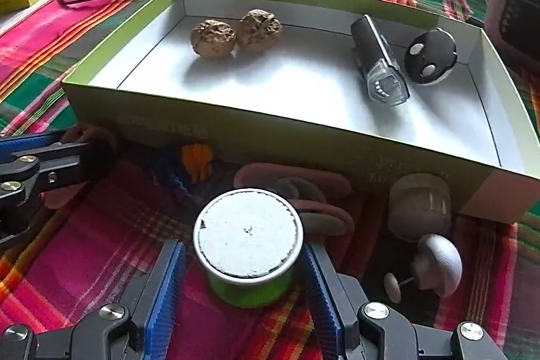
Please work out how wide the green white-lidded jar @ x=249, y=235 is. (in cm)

I'd say 3cm.

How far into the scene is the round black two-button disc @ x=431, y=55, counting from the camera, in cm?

18cm from the camera.

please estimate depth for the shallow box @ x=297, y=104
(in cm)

Close to 18cm.

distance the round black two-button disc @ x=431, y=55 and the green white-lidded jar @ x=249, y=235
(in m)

approx 0.17m

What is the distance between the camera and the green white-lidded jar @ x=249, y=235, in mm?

100mm.

